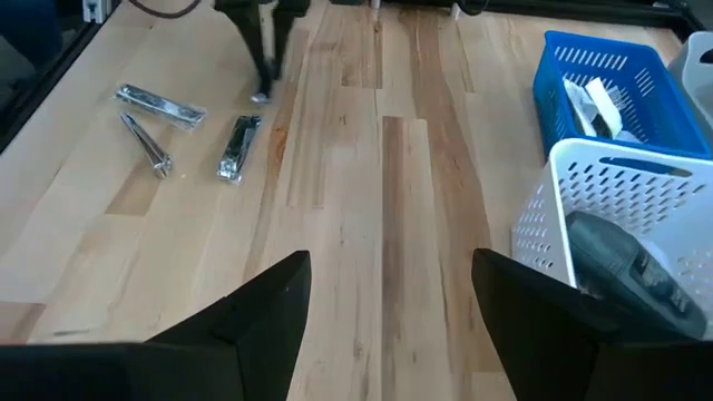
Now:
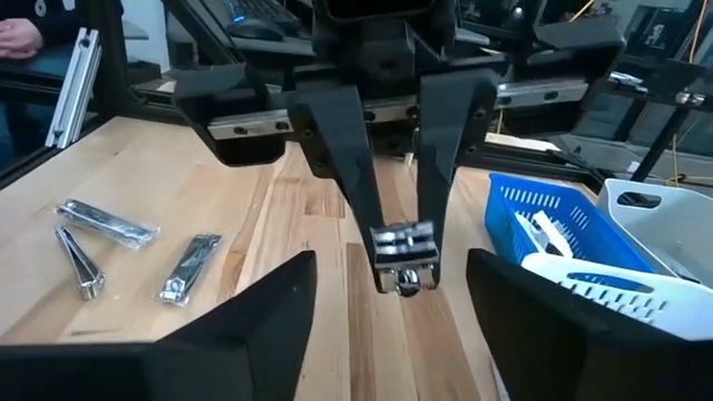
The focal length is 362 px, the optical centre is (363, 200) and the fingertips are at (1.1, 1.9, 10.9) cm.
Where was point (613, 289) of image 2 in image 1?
[647, 172]
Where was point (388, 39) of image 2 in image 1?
out of view
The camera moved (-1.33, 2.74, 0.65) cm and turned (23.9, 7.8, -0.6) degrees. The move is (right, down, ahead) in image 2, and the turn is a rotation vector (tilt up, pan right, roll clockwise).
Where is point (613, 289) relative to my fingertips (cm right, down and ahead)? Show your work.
Match in image 1: (647, 172)
Lens distortion: small
Corrected for the turn = (647, 172) rotated by (-23.9, -7.8, 0.6) degrees = (587, 326)
Shift in y = 326 − 289 = 37 px
Pixels from centre = 326 − 200 = 126 px
Depth = (focal length × move down − pixels from centre × move ahead) ÷ shift = (362 × 2.74 − 126 × 0.65) ÷ 37 = (991.88 − 81.9) ÷ 37 = 909.98 ÷ 37 = 24.6 cm
Right of the camera ≈ 17.2 cm
Down from the camera ≈ 6.1 cm
From the fingertips = (right, down, depth) − fingertips = (17.2, 6.1, 24.6) − (1.1, 1.9, 10.9) = (16.1, 4.2, 13.7) cm
If I closed now, would that point be between the fingertips? no
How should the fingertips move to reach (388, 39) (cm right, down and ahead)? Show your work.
Match in image 1: out of view, so can't triangulate
Estimated depth ≈ 14.8 cm
Right of the camera = (x − centre x) × depth ÷ focal length = (388 − 363) × 14.8 ÷ 362 = 1.0 cm
Down from the camera = (y − centre y) × depth ÷ focal length = (39 − 200) × 14.8 ÷ 362 = -6.6 cm
From the fingertips = (right, down, depth) − fingertips = (1.0, -6.6, 14.8) − (1.1, 1.9, 10.9) = (-0.1, -8.5, 3.9) cm
If I closed now, would that point be between the fingertips? no
